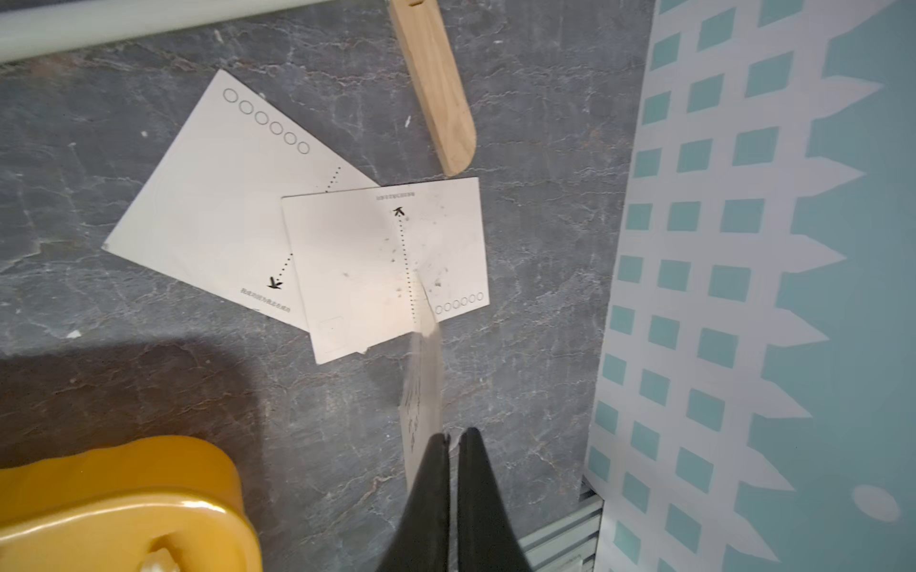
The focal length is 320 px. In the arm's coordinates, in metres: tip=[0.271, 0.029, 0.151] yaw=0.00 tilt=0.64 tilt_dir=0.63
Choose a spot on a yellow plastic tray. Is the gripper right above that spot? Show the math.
Yellow plastic tray: at (93, 509)
Going straight down, the gripper lands at: (345, 337)
Error right in the picture ≈ -0.104 m
Error up in the picture ≈ -0.032 m
Picture right, in the arm's axes = (cos(yaw), sin(yaw)) = (cos(0.00), sin(0.00)) = (1.000, 0.000)
Picture up, in the arm's axes = (-sin(yaw), cos(yaw)) = (0.000, 1.000)
Move = error right × picture right + error up × picture up = -0.104 × (1.000, 0.000) + (-0.032) × (0.000, 1.000) = (-0.104, -0.032) m
New position = tip + move = (0.271, 0.029) + (-0.104, -0.032) = (0.167, -0.003) m
Length of the move = √((-0.104)² + (-0.032)²) = 0.109 m
Lined up (within 0.02 m)? 0.109 ≥ 0.02, so no
